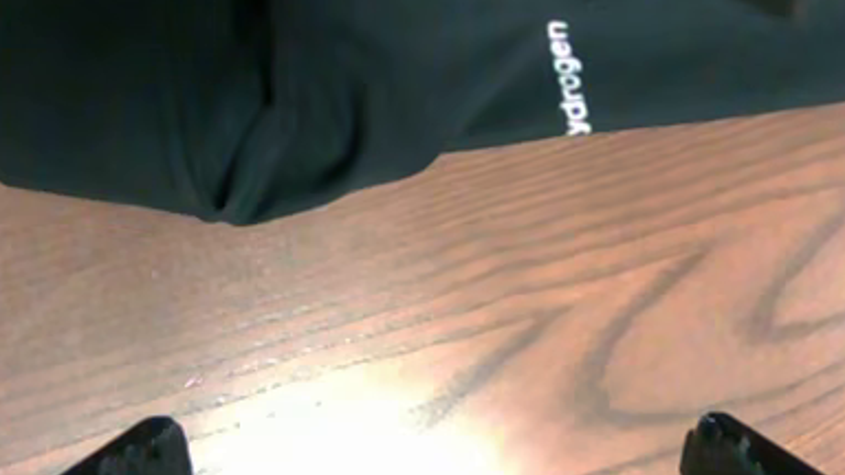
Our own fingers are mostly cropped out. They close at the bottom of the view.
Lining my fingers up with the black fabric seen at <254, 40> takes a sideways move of 6.8 centimetres left.
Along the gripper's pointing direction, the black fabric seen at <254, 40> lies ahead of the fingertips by 19.0 centimetres.
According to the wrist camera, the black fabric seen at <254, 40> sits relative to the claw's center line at 0.9 centimetres up.
